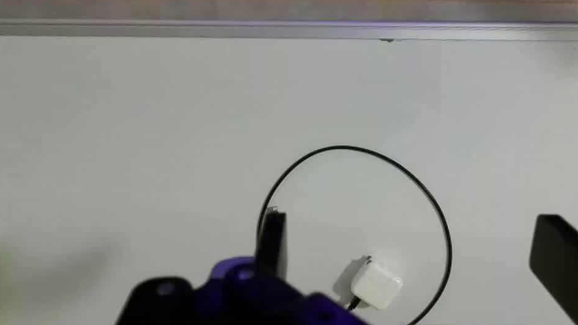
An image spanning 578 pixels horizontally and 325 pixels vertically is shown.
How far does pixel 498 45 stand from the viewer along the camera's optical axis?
45.1cm

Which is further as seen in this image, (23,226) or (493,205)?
(23,226)

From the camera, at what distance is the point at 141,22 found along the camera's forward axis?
0.513 meters

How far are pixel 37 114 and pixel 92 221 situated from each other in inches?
5.43

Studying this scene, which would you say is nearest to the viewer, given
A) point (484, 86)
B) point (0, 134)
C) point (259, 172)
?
point (484, 86)

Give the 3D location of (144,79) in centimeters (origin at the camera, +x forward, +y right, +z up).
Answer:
(52.3, -15.9, 9.2)

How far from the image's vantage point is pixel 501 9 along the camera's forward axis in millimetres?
451

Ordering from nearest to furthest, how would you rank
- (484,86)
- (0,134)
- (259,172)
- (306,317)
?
(306,317) → (484,86) → (259,172) → (0,134)

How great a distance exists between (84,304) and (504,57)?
57.2 centimetres

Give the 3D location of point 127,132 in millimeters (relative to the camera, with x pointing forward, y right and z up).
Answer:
(537, -182, 34)

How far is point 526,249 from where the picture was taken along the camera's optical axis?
47.6cm

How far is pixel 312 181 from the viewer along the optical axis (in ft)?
1.666

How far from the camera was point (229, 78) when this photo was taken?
506mm

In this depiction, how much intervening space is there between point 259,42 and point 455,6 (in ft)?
0.681

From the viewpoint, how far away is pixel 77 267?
1.893 feet

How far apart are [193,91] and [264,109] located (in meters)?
0.082

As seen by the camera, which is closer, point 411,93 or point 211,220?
point 411,93

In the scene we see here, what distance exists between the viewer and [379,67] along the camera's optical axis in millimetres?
476

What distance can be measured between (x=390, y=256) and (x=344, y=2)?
282 millimetres

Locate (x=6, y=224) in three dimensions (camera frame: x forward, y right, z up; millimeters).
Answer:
(583, -343, -77)

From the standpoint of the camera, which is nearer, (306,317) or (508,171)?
(306,317)

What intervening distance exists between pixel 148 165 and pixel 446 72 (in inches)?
13.71

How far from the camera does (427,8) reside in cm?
46.2
